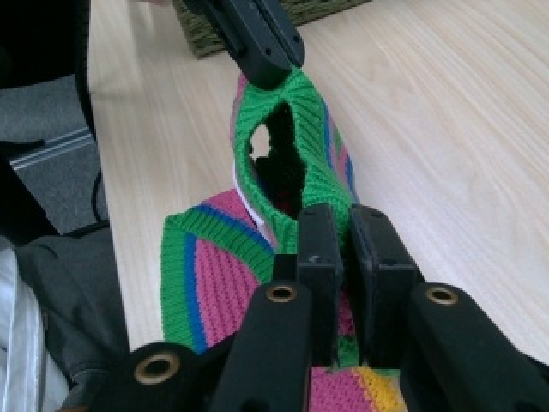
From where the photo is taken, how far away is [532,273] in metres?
0.208

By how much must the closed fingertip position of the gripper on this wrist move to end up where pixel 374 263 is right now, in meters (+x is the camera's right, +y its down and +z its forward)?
(0.002, 0.005, -0.040)

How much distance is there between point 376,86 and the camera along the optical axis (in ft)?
1.006

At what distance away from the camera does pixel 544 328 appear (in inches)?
7.56

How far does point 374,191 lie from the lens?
0.255 metres

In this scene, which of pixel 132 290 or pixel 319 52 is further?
pixel 319 52

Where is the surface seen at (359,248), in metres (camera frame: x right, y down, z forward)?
(0.019, 0.009, 0.082)

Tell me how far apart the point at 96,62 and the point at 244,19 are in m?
0.302

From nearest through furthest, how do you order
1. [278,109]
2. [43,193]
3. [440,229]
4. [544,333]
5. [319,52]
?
[278,109] < [544,333] < [440,229] < [319,52] < [43,193]

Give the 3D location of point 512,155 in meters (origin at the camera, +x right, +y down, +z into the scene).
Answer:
(0.168, -0.036, 0.250)

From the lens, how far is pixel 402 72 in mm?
309

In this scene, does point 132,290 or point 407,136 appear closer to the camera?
point 132,290

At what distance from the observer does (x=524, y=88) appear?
0.915 ft

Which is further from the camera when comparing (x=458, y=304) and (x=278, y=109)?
(x=278, y=109)

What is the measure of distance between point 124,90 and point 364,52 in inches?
8.89

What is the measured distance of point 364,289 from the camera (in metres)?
0.075

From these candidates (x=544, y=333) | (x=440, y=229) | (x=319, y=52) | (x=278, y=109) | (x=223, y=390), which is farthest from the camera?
(x=319, y=52)

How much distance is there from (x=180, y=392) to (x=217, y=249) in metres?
0.205

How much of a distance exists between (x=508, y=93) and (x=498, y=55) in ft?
0.149

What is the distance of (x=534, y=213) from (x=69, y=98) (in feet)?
4.677

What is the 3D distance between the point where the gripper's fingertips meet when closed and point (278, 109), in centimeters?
7.2

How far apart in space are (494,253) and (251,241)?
6.00 inches

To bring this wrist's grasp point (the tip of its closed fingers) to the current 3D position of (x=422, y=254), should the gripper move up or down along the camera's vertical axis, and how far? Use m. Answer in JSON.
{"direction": "down", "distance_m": 0.024}

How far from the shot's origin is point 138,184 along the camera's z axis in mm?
297

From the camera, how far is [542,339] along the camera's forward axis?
190 millimetres

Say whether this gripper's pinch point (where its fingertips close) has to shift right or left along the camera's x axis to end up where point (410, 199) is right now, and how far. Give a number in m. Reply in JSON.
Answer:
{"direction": "right", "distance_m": 0.076}

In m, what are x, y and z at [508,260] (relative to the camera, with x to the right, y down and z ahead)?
(0.142, 0.033, 0.215)
